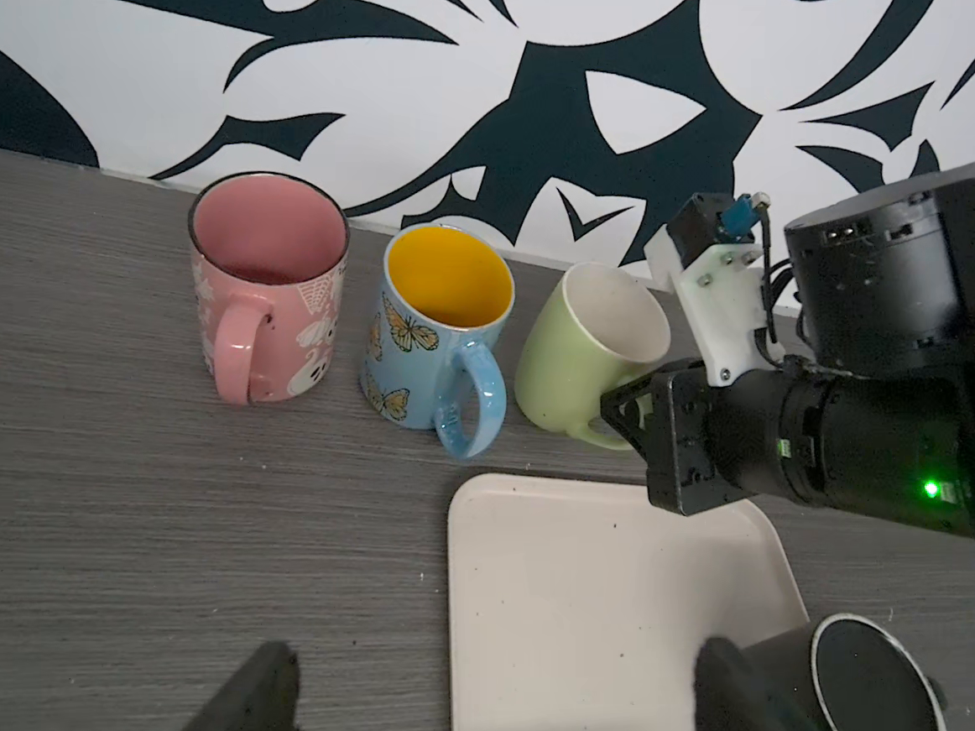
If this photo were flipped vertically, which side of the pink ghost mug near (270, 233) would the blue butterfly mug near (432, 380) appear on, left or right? right
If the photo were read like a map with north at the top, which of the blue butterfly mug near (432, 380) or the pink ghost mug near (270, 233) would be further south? the blue butterfly mug
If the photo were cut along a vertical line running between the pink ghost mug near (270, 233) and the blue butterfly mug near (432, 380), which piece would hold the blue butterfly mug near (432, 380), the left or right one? right
